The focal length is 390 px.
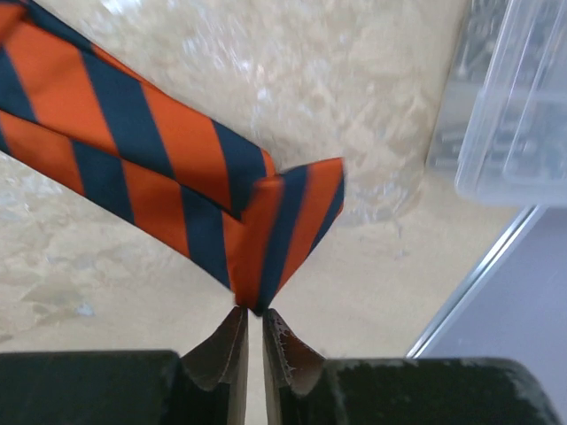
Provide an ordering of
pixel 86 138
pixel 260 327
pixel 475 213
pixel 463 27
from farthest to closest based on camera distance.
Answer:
pixel 475 213
pixel 463 27
pixel 86 138
pixel 260 327

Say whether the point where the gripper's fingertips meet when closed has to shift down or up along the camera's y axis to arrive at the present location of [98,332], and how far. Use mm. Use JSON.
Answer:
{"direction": "down", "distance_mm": 28}

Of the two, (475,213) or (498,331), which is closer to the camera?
(475,213)

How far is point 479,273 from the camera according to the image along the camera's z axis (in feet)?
0.868

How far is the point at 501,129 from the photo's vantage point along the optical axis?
19.7 centimetres

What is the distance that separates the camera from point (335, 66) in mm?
184

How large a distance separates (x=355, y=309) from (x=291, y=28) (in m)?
0.167

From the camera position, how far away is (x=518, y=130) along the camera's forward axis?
0.200 m

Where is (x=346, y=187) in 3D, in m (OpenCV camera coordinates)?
(0.034, -0.014, 0.211)

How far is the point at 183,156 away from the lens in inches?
6.67

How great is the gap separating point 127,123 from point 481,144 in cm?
16.4

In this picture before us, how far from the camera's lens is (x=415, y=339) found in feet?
0.902

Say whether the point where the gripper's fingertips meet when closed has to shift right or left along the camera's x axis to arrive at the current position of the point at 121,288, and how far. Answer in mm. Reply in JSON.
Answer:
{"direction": "left", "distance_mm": 75}

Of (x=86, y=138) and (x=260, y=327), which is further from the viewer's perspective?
(x=86, y=138)

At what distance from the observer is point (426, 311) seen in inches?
10.42

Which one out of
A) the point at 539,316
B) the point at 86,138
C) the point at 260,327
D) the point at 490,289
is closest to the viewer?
the point at 260,327

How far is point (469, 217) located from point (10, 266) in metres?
0.256

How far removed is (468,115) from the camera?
21.0cm

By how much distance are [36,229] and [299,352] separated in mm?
148

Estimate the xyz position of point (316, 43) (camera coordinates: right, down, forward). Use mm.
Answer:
(15, -77, 177)

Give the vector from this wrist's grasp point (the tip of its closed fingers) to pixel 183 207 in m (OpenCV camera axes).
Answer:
(-0.037, -0.040, 0.038)

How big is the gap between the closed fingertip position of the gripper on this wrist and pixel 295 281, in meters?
0.083

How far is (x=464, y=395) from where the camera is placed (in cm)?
3.2

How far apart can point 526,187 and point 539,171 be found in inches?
0.58

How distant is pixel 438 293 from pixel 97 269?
211 millimetres

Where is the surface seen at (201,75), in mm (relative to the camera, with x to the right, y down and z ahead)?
(-37, -61, 169)
